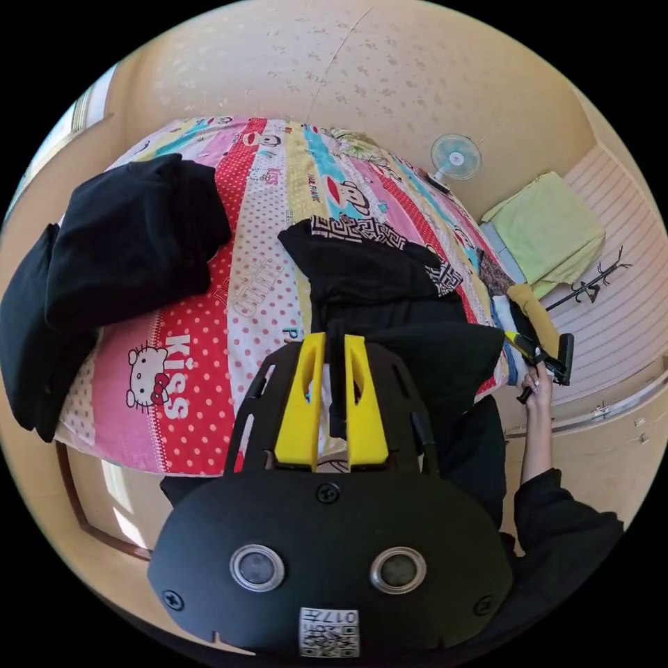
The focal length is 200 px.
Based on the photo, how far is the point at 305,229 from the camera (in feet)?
1.202

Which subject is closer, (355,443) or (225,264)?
(355,443)

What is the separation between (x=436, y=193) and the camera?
3.375 ft

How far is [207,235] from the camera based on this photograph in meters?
0.267

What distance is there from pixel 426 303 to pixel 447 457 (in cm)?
42.0

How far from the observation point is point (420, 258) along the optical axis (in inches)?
20.65

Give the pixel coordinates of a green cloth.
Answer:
(550,229)

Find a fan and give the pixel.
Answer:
(456, 156)

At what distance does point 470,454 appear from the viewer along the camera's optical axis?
39.9cm

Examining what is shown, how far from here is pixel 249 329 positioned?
0.269 metres

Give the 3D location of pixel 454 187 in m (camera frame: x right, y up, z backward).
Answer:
(1.153, 1.519, -1.382)

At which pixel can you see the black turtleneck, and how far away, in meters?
(376, 285), 0.394 meters

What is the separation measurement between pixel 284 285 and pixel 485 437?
615 millimetres

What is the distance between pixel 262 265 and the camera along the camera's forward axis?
1.063 feet

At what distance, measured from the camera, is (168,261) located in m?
0.182

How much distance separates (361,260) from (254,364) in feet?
0.970

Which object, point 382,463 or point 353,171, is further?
point 353,171

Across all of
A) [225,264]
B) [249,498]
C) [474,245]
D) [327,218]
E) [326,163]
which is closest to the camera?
[249,498]

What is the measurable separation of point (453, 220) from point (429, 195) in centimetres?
23.3

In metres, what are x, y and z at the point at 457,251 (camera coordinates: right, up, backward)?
(0.519, 0.387, -0.708)
